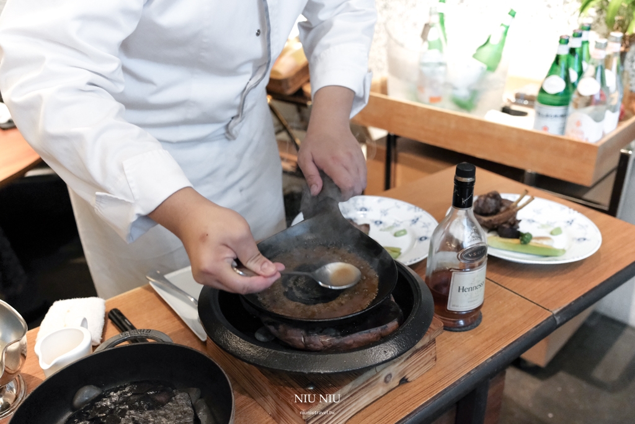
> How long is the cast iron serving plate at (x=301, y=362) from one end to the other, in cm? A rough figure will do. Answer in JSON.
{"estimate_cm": 29}
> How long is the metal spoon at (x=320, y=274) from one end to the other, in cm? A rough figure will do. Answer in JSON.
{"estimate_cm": 19}
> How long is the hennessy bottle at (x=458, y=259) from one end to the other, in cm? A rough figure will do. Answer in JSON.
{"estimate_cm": 26}
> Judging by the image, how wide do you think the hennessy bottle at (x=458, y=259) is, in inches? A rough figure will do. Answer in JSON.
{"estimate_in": 4}
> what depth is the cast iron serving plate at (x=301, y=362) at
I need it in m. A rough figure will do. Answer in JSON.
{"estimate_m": 0.94}
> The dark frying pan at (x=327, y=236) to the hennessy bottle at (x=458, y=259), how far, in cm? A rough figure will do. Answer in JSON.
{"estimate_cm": 21}
